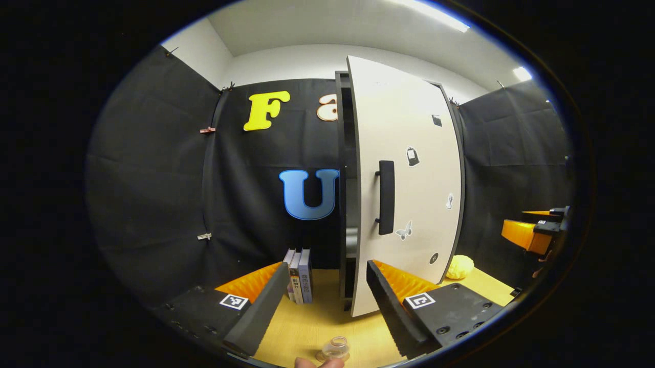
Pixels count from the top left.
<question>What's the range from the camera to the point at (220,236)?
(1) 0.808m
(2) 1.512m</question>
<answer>1</answer>
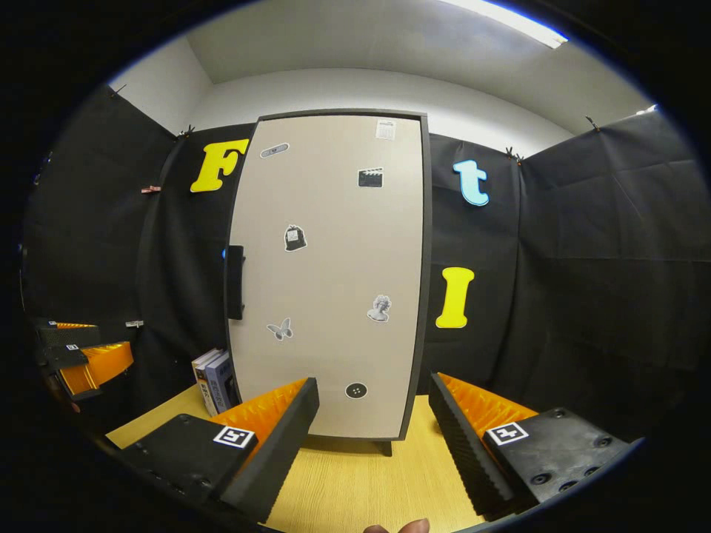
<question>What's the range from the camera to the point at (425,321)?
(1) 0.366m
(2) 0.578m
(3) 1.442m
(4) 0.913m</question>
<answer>1</answer>
